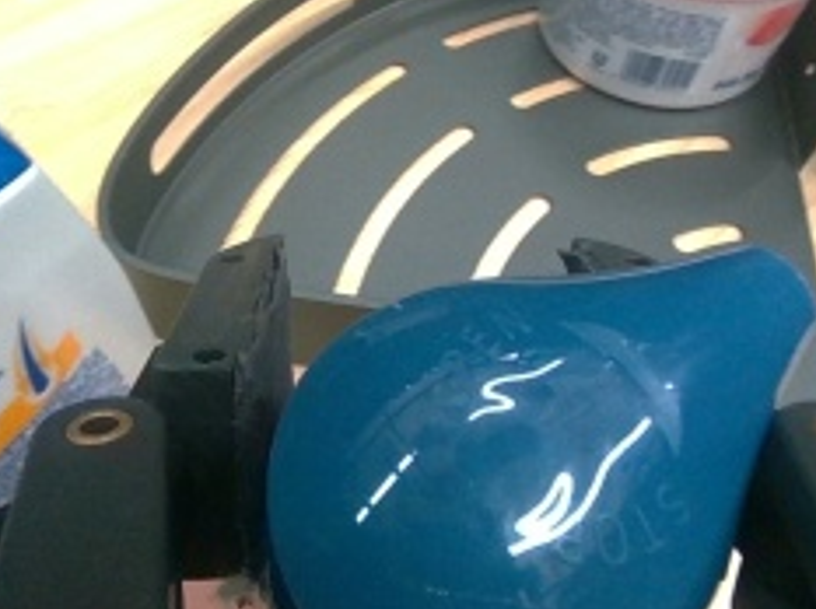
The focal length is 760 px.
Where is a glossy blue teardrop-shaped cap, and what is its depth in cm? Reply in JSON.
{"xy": [523, 425], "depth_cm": 7.2}
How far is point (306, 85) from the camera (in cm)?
29.2
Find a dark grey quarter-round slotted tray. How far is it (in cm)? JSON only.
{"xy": [344, 155], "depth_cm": 27.5}
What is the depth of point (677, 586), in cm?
6.9
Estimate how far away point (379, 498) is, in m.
0.071
